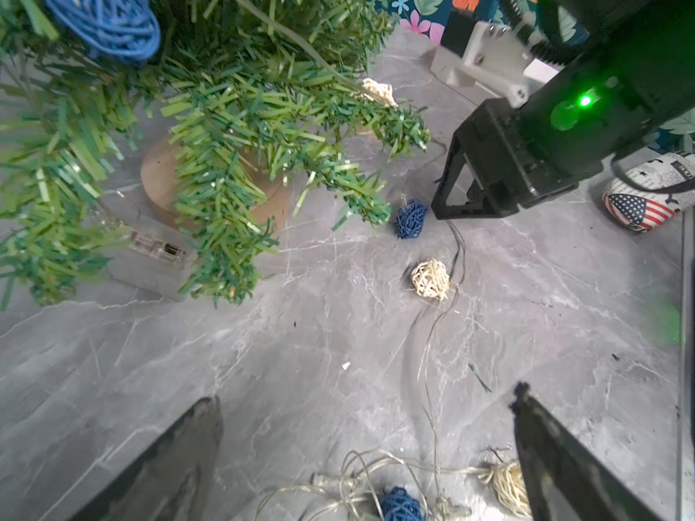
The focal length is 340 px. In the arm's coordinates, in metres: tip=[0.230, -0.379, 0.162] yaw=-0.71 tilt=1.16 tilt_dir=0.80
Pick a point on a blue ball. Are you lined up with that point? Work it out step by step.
Blue ball: at (394, 501)
Where the gripper would land if it went straight down: (336, 472)
Offset right in the image ≈ 0.034 m
Offset up in the image ≈ -0.013 m
Image right, in the arm's axes = (cos(yaw), sin(yaw)) = (cos(-0.71), sin(-0.71)) = (0.758, -0.652)
Image up, in the arm's axes = (-sin(yaw), cos(yaw)) = (0.652, 0.758)
Move = offset right · image right + offset up · image up = 0.034 · (0.758, -0.652) + (-0.013) · (0.652, 0.758) = (0.017, -0.032) m
New position = tip + move = (0.230, -0.379) + (0.017, -0.032) = (0.247, -0.411) m
Distance to move = √(0.017² + (-0.032)²) = 0.036 m
Lined up (within 0.02 m)? 0.036 ≥ 0.02, so no
